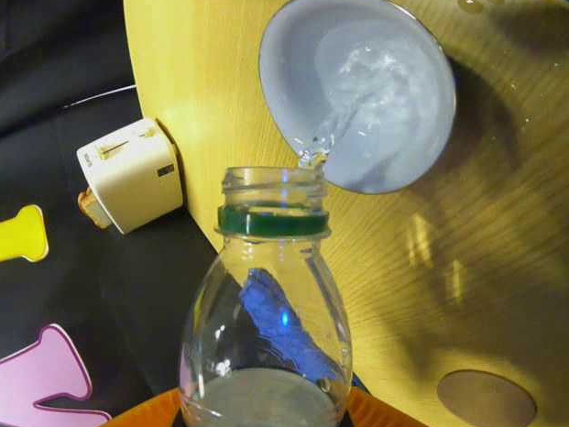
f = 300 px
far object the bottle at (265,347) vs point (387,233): point (387,233)
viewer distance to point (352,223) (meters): 0.218
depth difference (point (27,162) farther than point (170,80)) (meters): 0.239
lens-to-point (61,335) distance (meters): 0.338
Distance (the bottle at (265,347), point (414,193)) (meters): 0.129
